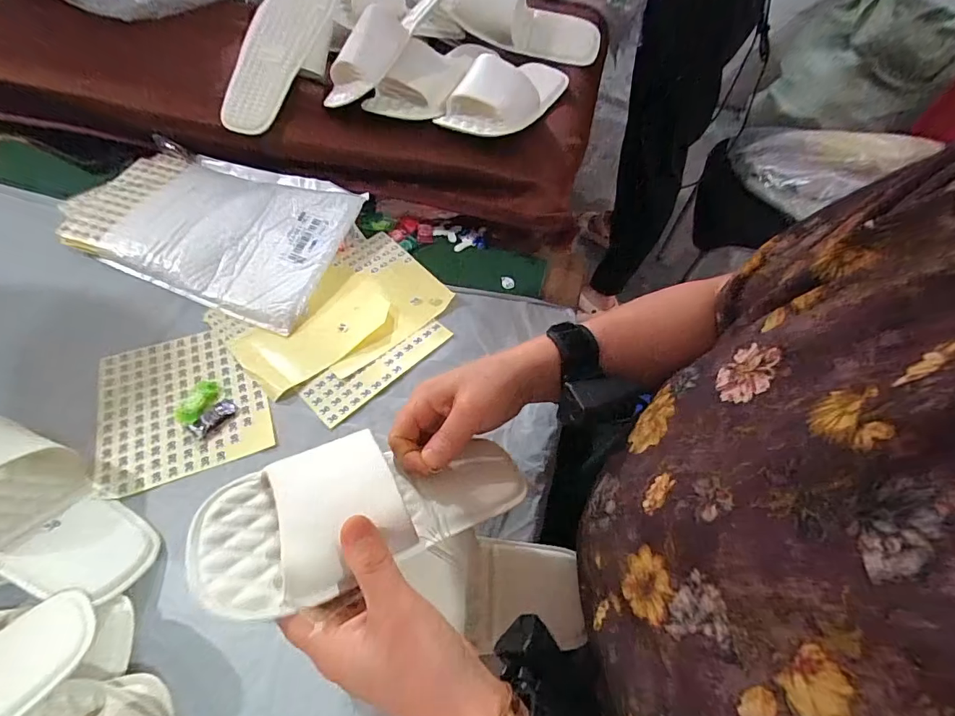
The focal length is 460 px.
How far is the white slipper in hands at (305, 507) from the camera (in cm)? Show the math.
Opposite edges: (192, 591), (492, 441)
Physical size across the line of sight ≈ 22.6 cm
Apparent size = sqrt((492 - 192)^2 + (591 - 441)^2) = 335 px
Depth = focal length * physical size / apparent size = 460 * 22.6 / 335 = 31.0 cm
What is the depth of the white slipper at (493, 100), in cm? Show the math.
Opposite edges: (433, 121), (569, 81)
Physical size across the line of sight ≈ 18.5 cm
Apparent size = sqrt((569 - 433)^2 + (121 - 81)^2) = 142 px
Depth = focal length * physical size / apparent size = 460 * 18.5 / 142 = 59.9 cm
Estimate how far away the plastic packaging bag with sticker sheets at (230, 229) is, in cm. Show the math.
Opposite edges: (62, 203), (312, 295)
Physical size across the line of sight ≈ 34.6 cm
Apparent size = sqrt((312 - 62)^2 + (295 - 203)^2) = 266 px
Depth = focal length * physical size / apparent size = 460 * 34.6 / 266 = 59.8 cm
